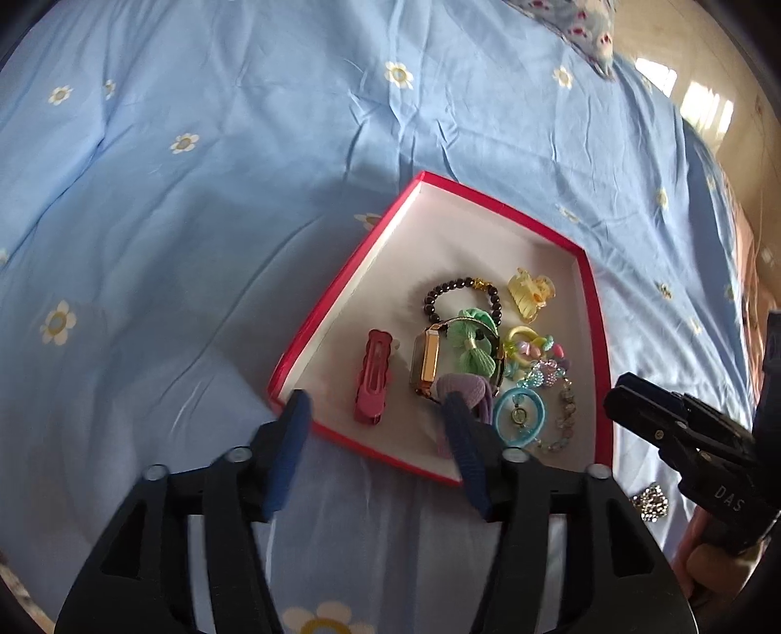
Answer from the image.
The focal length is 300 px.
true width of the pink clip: 16 mm.
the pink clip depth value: 161 mm.
